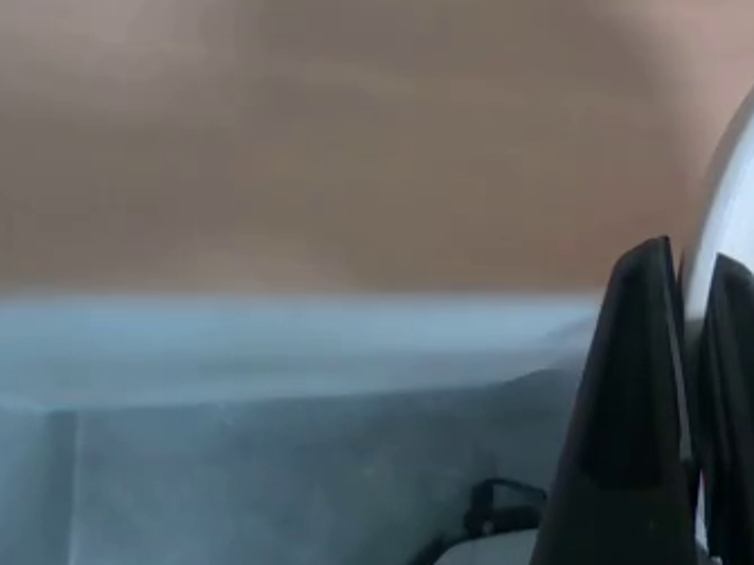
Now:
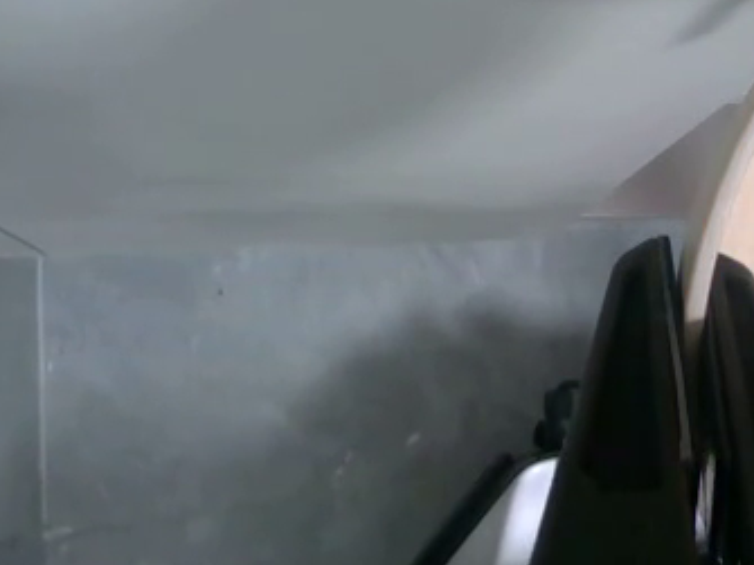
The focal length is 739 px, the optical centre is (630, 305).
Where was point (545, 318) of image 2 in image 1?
[488, 444]
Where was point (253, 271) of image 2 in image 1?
[249, 409]
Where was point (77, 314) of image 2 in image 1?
[107, 445]
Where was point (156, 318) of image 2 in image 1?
[169, 448]
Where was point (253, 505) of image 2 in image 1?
out of view
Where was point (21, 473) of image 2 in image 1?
out of view
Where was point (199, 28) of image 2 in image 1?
[228, 368]
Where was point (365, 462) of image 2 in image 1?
out of view
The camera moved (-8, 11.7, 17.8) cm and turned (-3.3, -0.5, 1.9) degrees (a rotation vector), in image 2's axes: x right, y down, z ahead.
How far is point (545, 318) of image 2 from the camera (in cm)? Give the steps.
Same point in image 1: (488, 444)
Lens distortion: small
Corrected for the turn = (488, 444) rotated by (3.3, 0.5, -1.9) degrees = (500, 405)
Disparity in y = 405 − 318 = 87 px
Pixels from centre = 405 − 305 = 100 px
Depth = (focal length × move down − pixels from centre × move ahead) / disparity = (739 × 11.7 − 100 × 17.8) / 87 = (8646.3 − 1780) / 87 = 6866.3 / 87 = 78.9 cm
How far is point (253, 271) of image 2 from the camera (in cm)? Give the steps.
Same point in image 1: (249, 409)
Lens distortion: small
Corrected for the turn = (249, 409) rotated by (3.3, 0.5, -1.9) degrees = (263, 378)
Disparity in y = 378 − 271 = 107 px
Pixels from centre = 378 − 305 = 73 px
Depth = (focal length × move down − pixels from centre × move ahead) / disparity = (739 × 11.7 − 73 × 17.8) / 107 = (8646.3 − 1299.4) / 107 = 7346.9 / 107 = 68.7 cm
